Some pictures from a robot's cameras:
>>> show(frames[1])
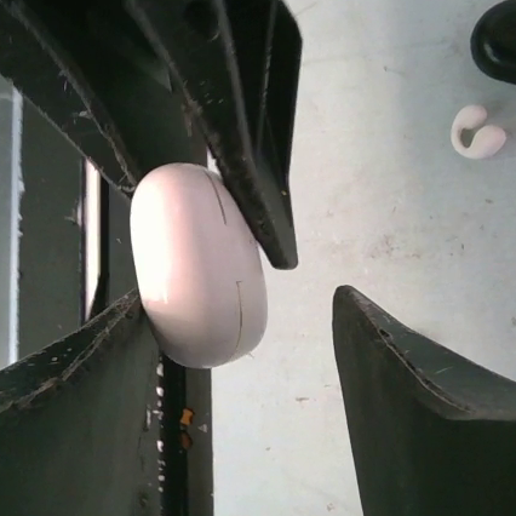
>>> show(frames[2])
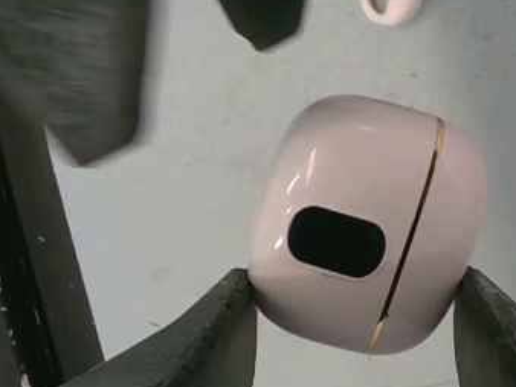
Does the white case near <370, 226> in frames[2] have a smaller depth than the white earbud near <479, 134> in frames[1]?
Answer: yes
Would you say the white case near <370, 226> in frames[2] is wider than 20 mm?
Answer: yes
